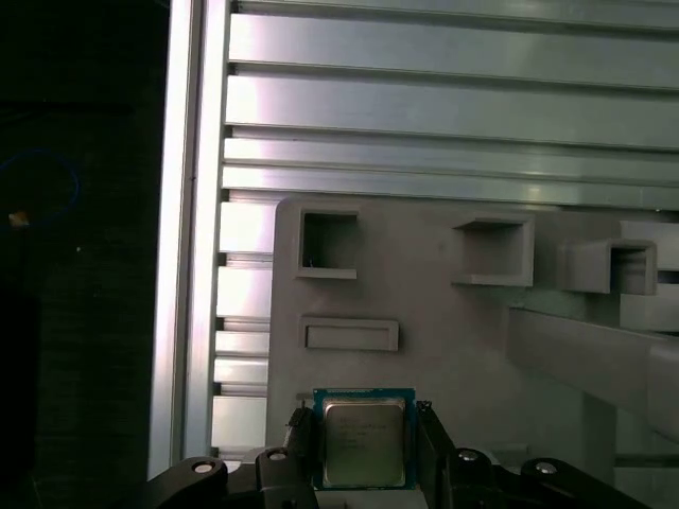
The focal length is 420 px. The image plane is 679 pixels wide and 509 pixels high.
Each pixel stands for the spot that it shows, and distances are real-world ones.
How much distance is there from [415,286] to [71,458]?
3.956ft

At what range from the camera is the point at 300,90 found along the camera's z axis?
0.862 ft

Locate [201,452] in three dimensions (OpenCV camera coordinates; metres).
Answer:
(-0.086, 0.119, 0.256)

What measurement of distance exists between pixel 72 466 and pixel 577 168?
130.4 cm

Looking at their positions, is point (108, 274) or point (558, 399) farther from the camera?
point (108, 274)

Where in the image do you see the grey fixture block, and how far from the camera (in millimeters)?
(477, 339), 257 millimeters

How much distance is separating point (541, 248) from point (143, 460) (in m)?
1.164

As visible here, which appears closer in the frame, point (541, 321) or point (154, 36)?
point (541, 321)

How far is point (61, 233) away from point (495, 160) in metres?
1.170

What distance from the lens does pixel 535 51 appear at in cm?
26.9

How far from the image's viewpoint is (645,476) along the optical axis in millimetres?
267

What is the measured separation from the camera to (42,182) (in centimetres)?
109.2

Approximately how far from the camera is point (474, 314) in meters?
0.257

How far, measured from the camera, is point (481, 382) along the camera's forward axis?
0.257 metres

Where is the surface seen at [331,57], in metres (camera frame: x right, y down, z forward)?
(-0.005, -0.128, 0.264)

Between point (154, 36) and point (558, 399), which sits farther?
point (154, 36)

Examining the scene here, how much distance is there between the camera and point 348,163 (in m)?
0.264

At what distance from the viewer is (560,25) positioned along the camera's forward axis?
0.272m
